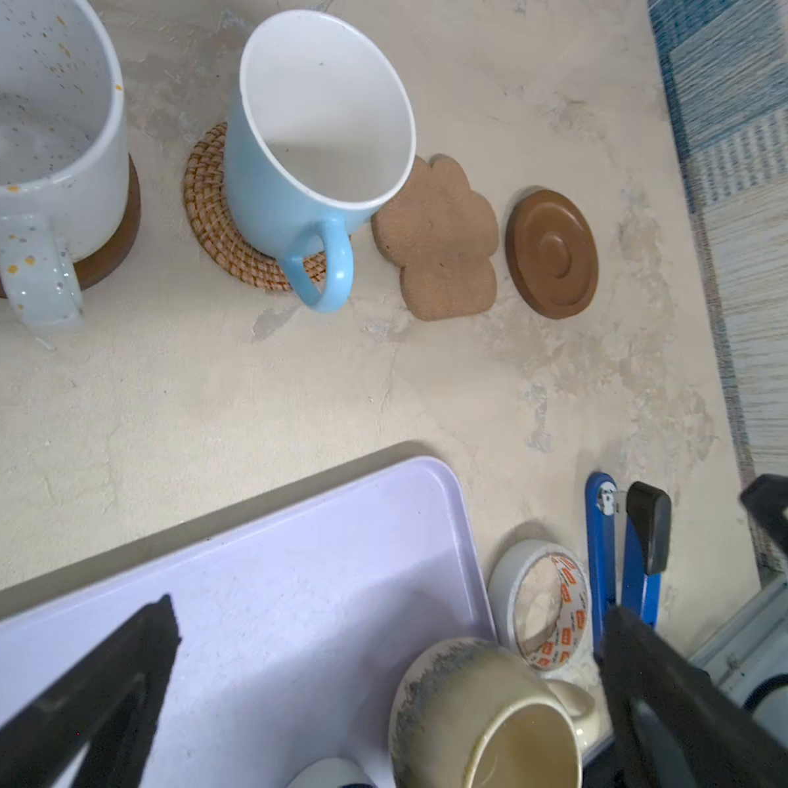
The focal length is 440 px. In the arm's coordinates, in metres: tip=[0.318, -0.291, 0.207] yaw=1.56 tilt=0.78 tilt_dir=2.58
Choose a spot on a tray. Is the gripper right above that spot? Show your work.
Tray: pixel (316, 597)
Where the gripper would land: (234, 528)
Gap right in the picture ≈ 0.052 m
Gap up in the picture ≈ -0.043 m
Picture right, in the arm's axes = (cos(yaw), sin(yaw)) = (cos(1.56), sin(1.56)) = (0.011, 1.000)
Picture up, in the arm's axes = (-sin(yaw), cos(yaw)) = (-1.000, 0.011)
Move = gap right × picture right + gap up × picture up = 0.052 × (0.011, 1.000) + (-0.043) × (-1.000, 0.011) = (0.044, 0.052) m
Target = tip + move = (0.318, -0.291) + (0.044, 0.052) = (0.362, -0.239) m
Distance to move = √(0.044² + 0.052²) = 0.068 m
Lined up (within 0.02 m)? 0.068 ≥ 0.02, so no
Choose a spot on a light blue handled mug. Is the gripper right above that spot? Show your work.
Light blue handled mug: pixel (320, 121)
Where the gripper would land: (234, 528)
Gap right in the picture ≈ 0.026 m
Gap up in the picture ≈ 0.212 m
Picture right, in the arm's axes = (cos(yaw), sin(yaw)) = (cos(1.56), sin(1.56)) = (0.011, 1.000)
Picture up, in the arm's axes = (-sin(yaw), cos(yaw)) = (-1.000, 0.011)
Move = gap right × picture right + gap up × picture up = 0.026 × (0.011, 1.000) + 0.212 × (-1.000, 0.011) = (-0.212, 0.028) m
Target = tip + move = (0.318, -0.291) + (-0.212, 0.028) = (0.106, -0.263) m
Distance to move = √((-0.212)² + 0.028²) = 0.214 m
Lined up (within 0.02 m)? 0.214 ≥ 0.02, so no
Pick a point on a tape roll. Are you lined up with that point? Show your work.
Tape roll: pixel (548, 655)
Where the gripper would land: (234, 528)
Gap right in the picture ≈ 0.244 m
Gap up in the picture ≈ -0.106 m
Picture right, in the arm's axes = (cos(yaw), sin(yaw)) = (cos(1.56), sin(1.56)) = (0.011, 1.000)
Picture up, in the arm's axes = (-sin(yaw), cos(yaw)) = (-1.000, 0.011)
Move = gap right × picture right + gap up × picture up = 0.244 × (0.011, 1.000) + (-0.106) × (-1.000, 0.011) = (0.109, 0.243) m
Target = tip + move = (0.318, -0.291) + (0.109, 0.243) = (0.427, -0.048) m
Distance to move = √(0.109² + 0.243²) = 0.266 m
Lined up (within 0.02 m)? 0.266 ≥ 0.02, so no
